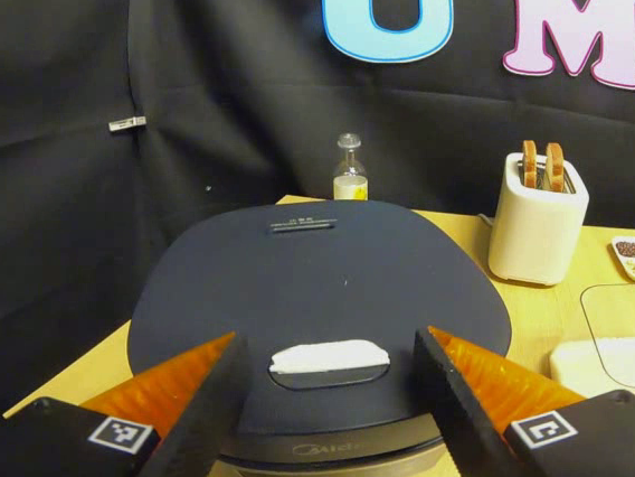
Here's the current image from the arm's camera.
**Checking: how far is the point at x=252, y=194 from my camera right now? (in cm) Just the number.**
91.7

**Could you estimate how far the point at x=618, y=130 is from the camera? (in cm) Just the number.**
55.0

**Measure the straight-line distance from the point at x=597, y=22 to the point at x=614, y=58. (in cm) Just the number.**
9.8

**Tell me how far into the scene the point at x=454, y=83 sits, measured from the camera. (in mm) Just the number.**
638

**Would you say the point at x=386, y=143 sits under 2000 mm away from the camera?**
Yes

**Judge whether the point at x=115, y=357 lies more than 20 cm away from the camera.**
Yes

